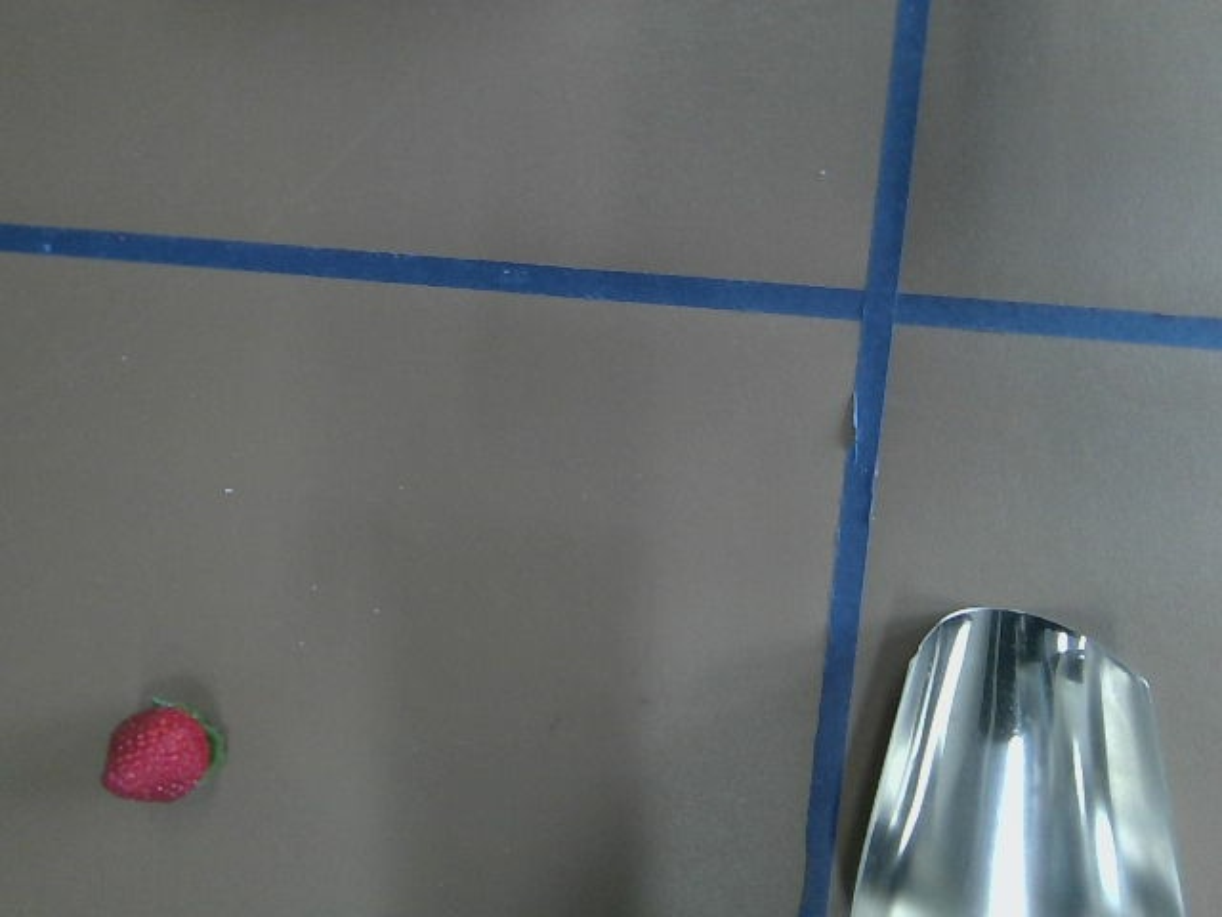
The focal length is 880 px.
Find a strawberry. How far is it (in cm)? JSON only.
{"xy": [163, 749], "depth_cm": 28.7}
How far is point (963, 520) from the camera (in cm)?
28.4
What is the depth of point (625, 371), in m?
0.29
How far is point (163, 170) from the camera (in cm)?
30.3
